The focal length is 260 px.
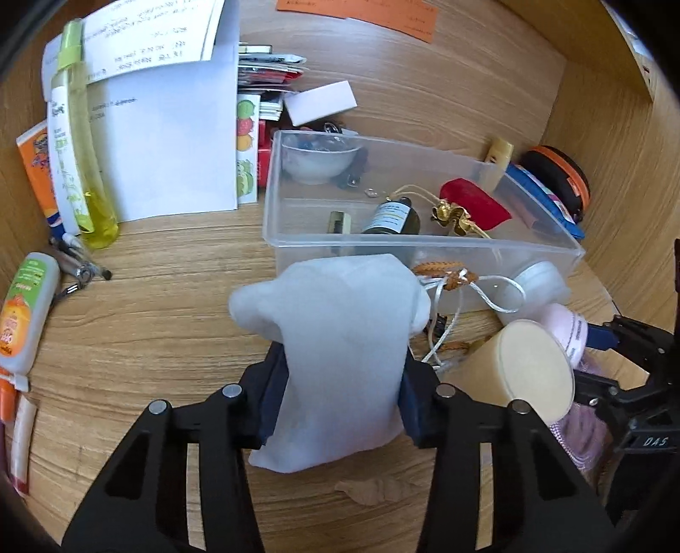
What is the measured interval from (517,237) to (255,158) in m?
0.281

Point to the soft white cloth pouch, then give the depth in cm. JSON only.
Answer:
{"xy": [340, 340], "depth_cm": 9.3}

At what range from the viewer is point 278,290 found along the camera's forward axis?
10.0cm

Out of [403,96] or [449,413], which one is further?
[403,96]

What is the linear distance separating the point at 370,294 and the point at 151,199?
231mm

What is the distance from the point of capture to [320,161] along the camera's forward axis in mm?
245

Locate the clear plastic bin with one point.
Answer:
(425, 243)

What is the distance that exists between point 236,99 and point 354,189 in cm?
16.5

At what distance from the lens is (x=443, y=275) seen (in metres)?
0.129

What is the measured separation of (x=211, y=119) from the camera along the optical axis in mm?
167

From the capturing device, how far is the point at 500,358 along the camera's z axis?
89 millimetres

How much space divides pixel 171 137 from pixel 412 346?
251 millimetres

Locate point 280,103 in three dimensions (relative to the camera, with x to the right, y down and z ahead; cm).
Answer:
(-5.4, -15.7, 19.7)

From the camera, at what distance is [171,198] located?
20.4 cm

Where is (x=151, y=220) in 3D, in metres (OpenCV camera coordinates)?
(-0.185, -0.054, 0.204)

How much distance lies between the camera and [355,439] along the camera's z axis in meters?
0.093

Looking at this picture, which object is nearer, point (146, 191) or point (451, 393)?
point (451, 393)

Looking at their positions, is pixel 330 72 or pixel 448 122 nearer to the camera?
pixel 330 72

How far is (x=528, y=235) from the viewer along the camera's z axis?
0.221 metres
